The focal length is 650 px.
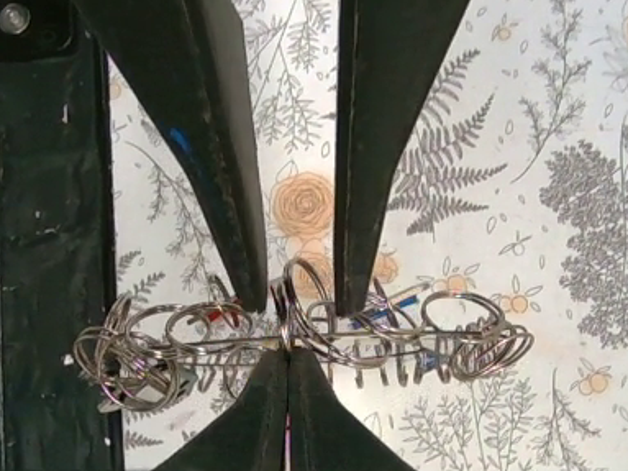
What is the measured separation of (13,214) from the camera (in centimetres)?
38.3

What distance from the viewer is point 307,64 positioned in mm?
397

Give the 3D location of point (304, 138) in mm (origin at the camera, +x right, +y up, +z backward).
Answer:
(-6, 57, -388)

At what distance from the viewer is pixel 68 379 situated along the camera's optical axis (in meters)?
0.36

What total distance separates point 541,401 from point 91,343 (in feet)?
0.85

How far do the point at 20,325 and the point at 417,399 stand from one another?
0.23 m

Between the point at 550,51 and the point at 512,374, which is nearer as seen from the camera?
the point at 512,374

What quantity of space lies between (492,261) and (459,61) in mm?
122

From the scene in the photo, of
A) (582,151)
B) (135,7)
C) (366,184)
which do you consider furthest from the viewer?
(582,151)

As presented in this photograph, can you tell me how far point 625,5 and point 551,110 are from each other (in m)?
0.08

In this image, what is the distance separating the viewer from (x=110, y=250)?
37.8 centimetres

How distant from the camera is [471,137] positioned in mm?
387

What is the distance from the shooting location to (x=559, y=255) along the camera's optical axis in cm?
37.2

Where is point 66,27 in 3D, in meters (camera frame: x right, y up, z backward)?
(-0.153, 0.128, -0.401)

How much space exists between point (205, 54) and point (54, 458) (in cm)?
33.0

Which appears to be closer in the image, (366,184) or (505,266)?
(366,184)

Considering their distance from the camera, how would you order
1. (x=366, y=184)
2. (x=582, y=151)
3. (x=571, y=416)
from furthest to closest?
(x=582, y=151), (x=571, y=416), (x=366, y=184)

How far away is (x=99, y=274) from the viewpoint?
1.230ft

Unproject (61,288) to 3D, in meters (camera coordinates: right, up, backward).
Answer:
(-0.149, -0.031, -0.374)

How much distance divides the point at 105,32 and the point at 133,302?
11.75 inches

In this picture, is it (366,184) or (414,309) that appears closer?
(366,184)

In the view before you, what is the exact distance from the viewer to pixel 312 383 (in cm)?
11.5

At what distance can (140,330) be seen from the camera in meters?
0.37
